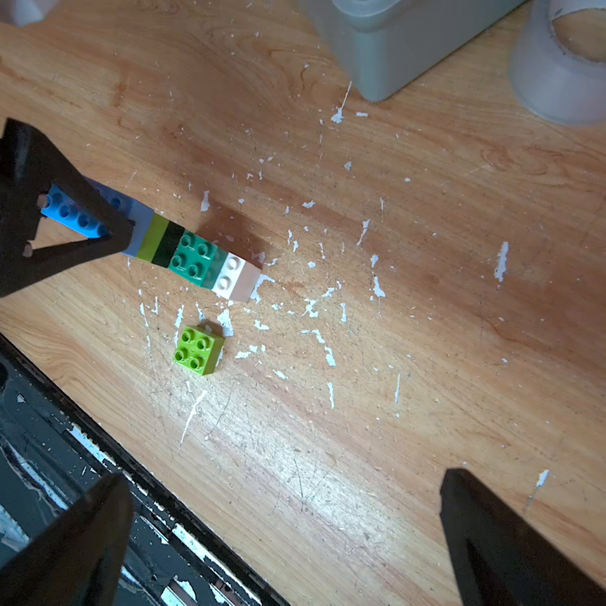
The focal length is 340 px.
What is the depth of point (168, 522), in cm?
30.5
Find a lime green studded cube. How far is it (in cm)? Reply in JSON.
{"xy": [198, 349], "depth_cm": 28.7}
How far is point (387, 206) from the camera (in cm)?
27.8
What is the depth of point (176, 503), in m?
0.308
